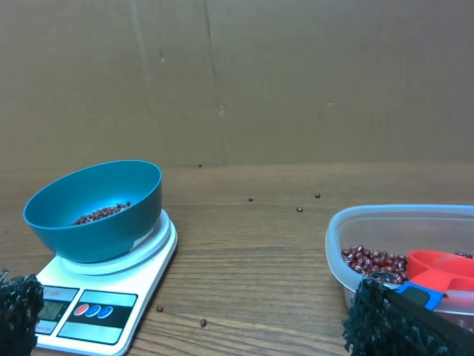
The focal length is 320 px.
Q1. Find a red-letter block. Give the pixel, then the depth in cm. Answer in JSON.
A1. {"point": null, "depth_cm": null}

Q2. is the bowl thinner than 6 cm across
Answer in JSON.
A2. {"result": false}

